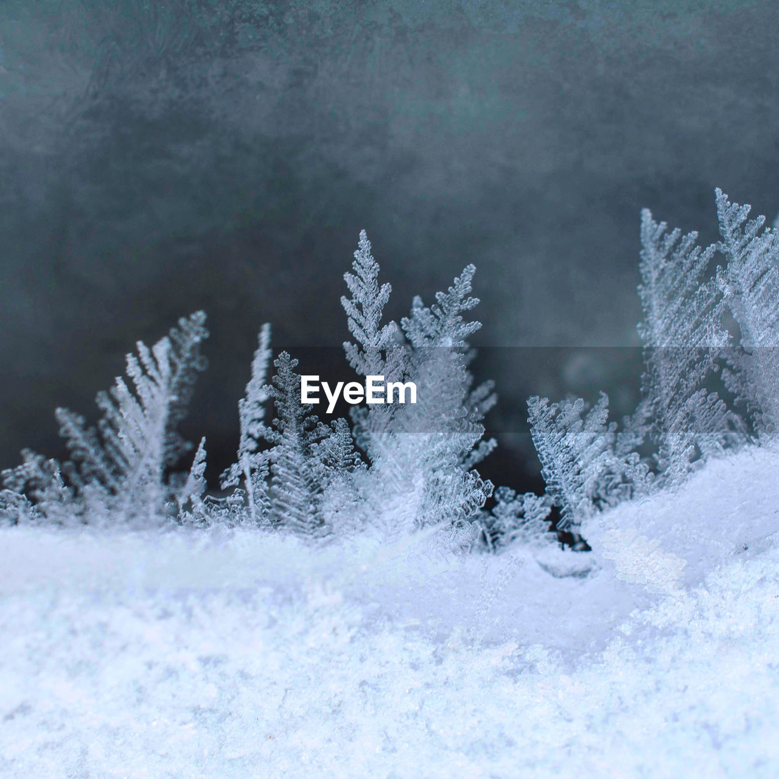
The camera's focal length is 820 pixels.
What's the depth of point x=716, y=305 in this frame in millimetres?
43

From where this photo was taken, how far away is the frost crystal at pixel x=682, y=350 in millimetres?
43

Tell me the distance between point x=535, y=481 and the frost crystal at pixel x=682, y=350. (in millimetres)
10

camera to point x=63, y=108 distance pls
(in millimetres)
42

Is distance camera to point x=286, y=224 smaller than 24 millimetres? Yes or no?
No.

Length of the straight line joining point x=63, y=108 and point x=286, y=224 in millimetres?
13

